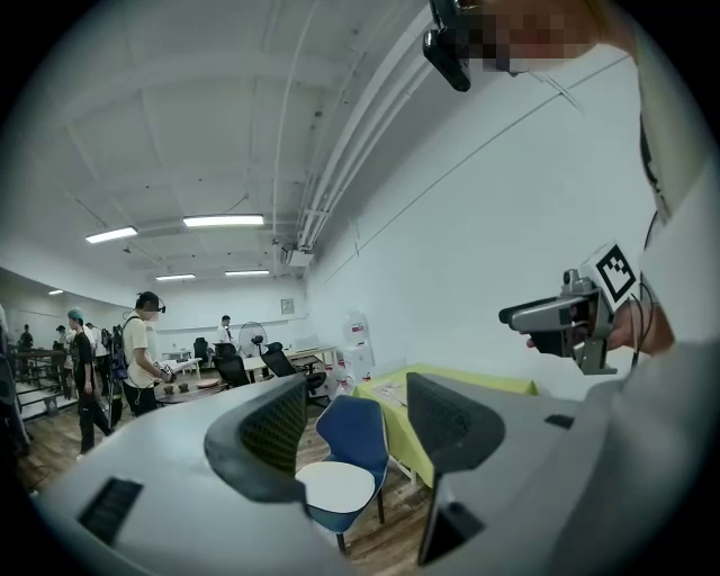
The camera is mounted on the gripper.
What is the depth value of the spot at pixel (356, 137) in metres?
around 1.37 m

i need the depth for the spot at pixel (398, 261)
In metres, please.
around 1.67 m

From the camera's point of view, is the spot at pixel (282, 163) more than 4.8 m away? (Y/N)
N

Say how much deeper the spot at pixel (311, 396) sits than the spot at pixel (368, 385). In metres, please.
around 1.19 m

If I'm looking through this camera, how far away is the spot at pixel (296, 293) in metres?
around 6.39 m

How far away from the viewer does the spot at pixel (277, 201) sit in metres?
around 3.00 m

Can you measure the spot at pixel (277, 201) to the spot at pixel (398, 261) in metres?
around 2.86 m

